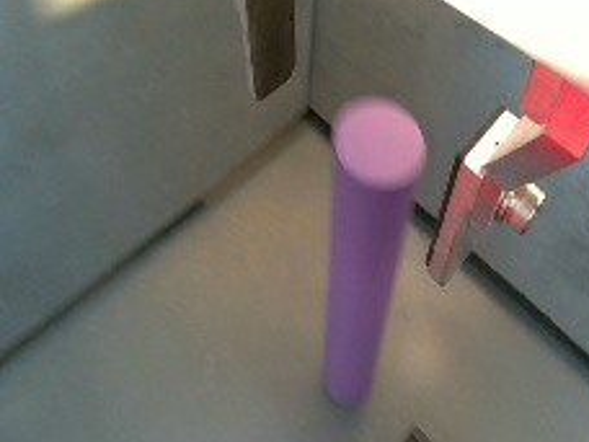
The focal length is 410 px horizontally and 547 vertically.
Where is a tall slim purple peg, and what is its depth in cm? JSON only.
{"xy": [381, 146], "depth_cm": 14.3}
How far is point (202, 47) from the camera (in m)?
0.315
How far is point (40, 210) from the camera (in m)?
0.262
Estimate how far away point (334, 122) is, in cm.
35.9
